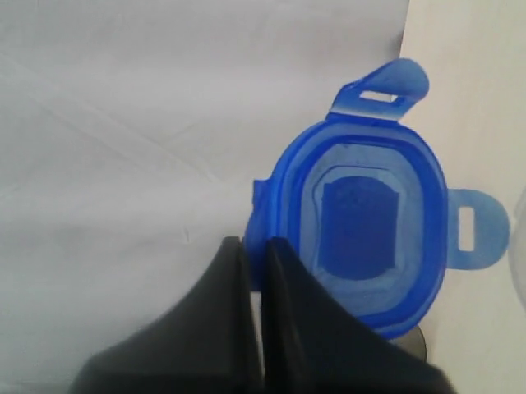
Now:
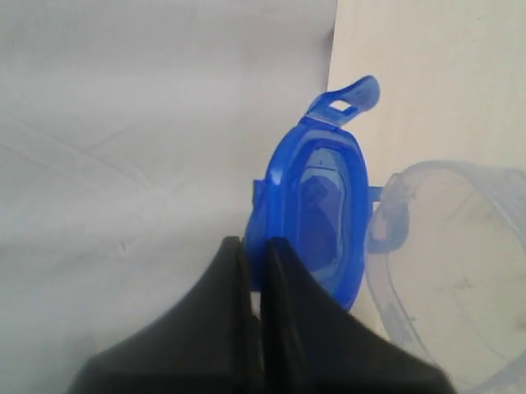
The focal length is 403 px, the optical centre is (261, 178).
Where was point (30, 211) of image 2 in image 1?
[105, 196]
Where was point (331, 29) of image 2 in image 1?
[400, 33]
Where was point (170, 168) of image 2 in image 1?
[235, 163]
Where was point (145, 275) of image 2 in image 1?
[205, 265]
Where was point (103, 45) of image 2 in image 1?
[182, 42]
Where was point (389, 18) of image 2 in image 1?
[468, 21]
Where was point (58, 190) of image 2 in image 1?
[132, 177]
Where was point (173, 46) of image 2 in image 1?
[245, 45]
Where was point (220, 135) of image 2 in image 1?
[284, 133]
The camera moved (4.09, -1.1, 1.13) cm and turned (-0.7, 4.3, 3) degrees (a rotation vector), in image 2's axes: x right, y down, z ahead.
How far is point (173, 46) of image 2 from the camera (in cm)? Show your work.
Same point in image 1: (245, 45)
Lens distortion: small
Without the rotation = (245, 45) rotated by (0.7, -4.3, -3) degrees = (207, 40)
Parallax in x = 207 - 173 = 34 px
Pixels from centre = 207 - 261 = -54 px
Depth = (focal length * move right - pixels from centre * move ahead) / parallax = (403 * 4.09 - (-54) * 1.13) / 34 = (1648.27 - (-61.02)) / 34 = 1709.29 / 34 = 50.3 cm
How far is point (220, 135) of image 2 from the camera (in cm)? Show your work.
Same point in image 1: (284, 133)
Lens distortion: small
Without the rotation = (284, 133) rotated by (0.7, -4.3, -3) degrees = (251, 128)
Parallax in x = 251 - 220 = 31 px
Pixels from centre = 251 - 261 = -10 px
Depth = (focal length * move right - pixels from centre * move ahead) / parallax = (403 * 4.09 - (-10) * 1.13) / 31 = (1648.27 - (-11.3)) / 31 = 1659.57 / 31 = 53.5 cm
